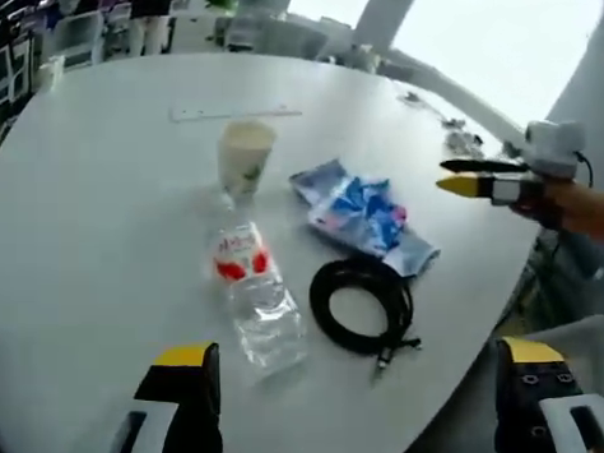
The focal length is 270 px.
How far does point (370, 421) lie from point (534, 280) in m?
2.11

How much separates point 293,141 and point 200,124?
7.04 inches

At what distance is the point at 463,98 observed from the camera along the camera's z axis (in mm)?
1920

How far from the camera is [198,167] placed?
363mm

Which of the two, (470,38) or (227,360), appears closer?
(227,360)

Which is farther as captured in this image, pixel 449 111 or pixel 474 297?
pixel 449 111

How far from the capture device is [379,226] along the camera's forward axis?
33.9cm

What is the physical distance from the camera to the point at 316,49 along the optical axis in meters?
1.45

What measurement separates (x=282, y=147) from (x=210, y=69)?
0.49m

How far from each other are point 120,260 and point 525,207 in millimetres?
480

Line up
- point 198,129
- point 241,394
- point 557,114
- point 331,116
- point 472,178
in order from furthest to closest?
point 557,114 > point 331,116 > point 198,129 > point 472,178 > point 241,394

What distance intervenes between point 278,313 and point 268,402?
0.08 m

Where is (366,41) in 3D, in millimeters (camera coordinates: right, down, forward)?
(635, -2122, 2513)

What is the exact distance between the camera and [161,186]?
318 mm

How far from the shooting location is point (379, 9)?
87.87 inches

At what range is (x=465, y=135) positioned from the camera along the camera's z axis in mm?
816

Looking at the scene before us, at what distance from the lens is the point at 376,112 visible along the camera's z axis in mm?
769

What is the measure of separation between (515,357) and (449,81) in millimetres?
2672

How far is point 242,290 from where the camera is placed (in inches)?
7.88

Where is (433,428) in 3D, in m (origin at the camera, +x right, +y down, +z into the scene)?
(0.124, 0.208, 0.195)

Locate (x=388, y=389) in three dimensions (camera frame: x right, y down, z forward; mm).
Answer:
(74, 153, 210)

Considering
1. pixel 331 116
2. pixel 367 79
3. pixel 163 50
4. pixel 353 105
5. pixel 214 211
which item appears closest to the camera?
pixel 214 211

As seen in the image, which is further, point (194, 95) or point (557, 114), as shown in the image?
point (557, 114)
